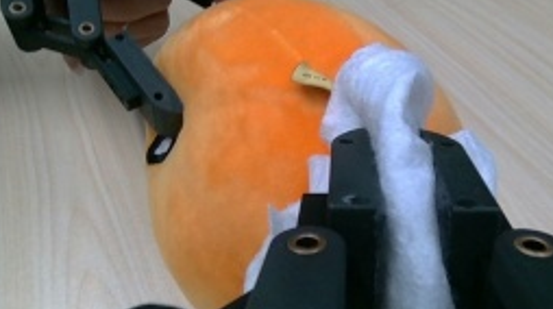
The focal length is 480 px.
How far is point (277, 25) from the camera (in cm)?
16.2
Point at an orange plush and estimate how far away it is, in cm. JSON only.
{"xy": [231, 172], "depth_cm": 13.2}
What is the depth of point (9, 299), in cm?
19.9
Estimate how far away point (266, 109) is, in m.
0.14
